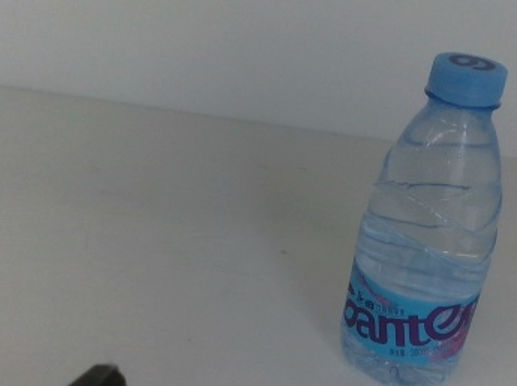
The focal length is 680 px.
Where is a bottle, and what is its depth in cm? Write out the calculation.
Pixel: (427, 223)
Edge pixels: (369, 205), (494, 236)
Size in pixels = √((494 - 369)² + (236 - 205)²) = 129 px
Physical size ≈ 5.8 cm
Depth = focal length · physical size / size in pixels = 680 · 5.8 / 129 = 30.6 cm
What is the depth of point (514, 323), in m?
0.412
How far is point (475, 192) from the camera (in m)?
0.291
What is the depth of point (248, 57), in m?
0.601
